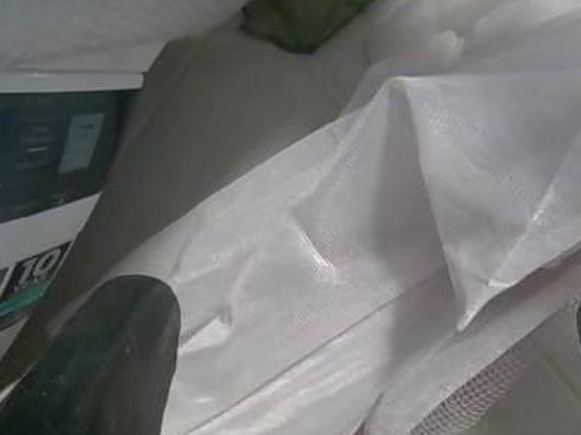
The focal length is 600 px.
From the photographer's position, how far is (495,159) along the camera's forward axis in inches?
9.83

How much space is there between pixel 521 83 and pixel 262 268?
168 millimetres

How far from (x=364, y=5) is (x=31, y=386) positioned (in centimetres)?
39.0

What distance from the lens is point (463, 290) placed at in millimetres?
254

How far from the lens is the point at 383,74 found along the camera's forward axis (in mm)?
382

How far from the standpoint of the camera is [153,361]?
8.6 centimetres

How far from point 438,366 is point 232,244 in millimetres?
137

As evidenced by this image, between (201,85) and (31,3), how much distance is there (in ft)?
0.941

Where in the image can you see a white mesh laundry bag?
(441, 182)

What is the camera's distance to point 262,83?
46.8 cm

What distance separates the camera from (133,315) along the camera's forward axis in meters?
0.082

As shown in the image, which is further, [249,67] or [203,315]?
[249,67]

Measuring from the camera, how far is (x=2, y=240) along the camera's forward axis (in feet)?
1.168

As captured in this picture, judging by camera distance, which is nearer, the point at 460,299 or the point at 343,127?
the point at 460,299

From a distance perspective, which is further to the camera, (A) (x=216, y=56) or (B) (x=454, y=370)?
(A) (x=216, y=56)

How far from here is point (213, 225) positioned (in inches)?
14.97

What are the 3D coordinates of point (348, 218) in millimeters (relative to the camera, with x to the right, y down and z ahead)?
(30, 0, 312)

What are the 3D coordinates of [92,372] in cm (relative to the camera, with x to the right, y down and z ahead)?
(-2.2, 1.8, 6.9)
